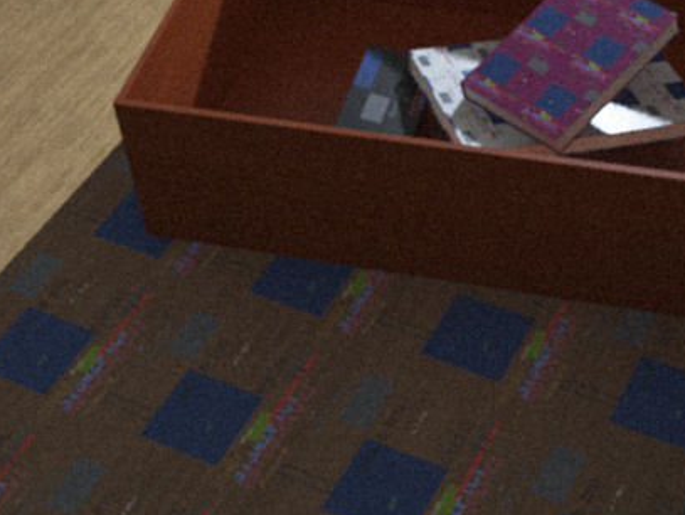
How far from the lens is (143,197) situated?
1.40 metres

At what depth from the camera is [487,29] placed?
5.274 ft

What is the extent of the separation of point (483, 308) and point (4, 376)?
17.07 inches

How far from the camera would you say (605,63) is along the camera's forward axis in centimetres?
134.5

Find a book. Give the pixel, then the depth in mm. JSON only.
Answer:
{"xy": [569, 58], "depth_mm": 1359}

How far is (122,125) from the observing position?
1.34 meters

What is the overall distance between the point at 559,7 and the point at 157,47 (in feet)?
1.25

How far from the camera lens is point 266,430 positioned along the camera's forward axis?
1270 mm

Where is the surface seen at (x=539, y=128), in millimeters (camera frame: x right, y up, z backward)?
(178, 116, -1322)

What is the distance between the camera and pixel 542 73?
135.7 centimetres

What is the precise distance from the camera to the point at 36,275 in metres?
1.42

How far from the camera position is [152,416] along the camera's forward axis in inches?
50.85

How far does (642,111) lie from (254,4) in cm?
46.4

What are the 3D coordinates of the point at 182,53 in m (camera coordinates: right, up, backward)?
(-0.155, 0.199, -1.438)
